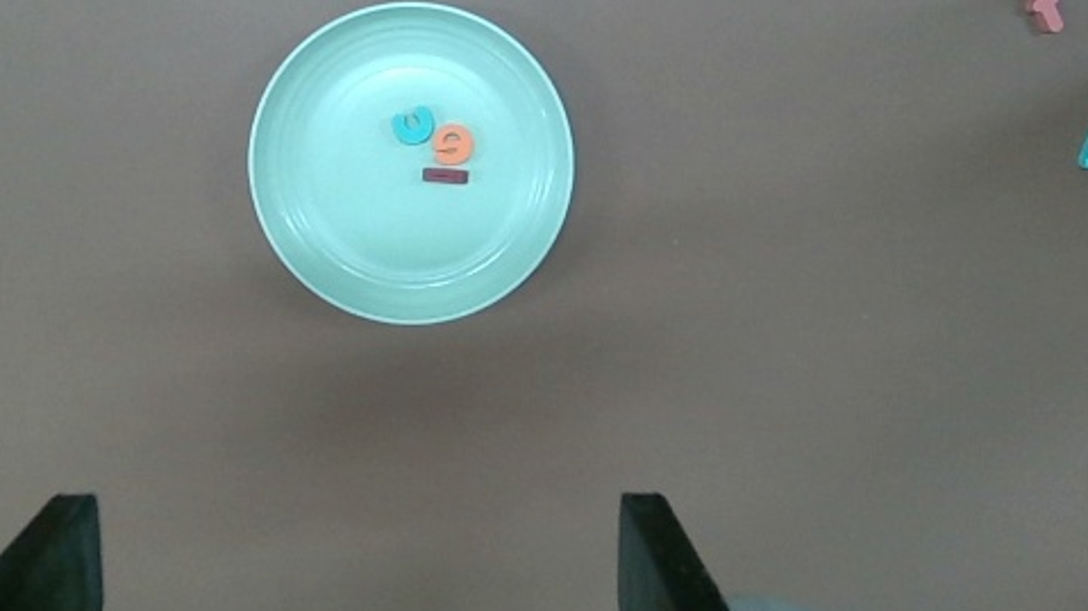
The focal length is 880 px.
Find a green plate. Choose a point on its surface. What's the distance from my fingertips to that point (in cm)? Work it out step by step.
Where the fingertips would meet: pixel (362, 513), depth ≈ 16.4 cm
Green plate: pixel (389, 244), depth ≈ 55.8 cm
Ahead = object depth − fingertip depth = 55.8 − 16.4 = 39.4 cm
Right of the fingertips ≈ -0.8 cm
Down from the fingertips ≈ -2.2 cm
Straight-line distance = √(ahead² + right² + down²) = √(39.4² + (-0.8)² + (-2.2)²) = 39.5 cm
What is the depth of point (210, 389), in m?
0.583
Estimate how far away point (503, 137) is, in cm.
54.7
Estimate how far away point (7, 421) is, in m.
0.587
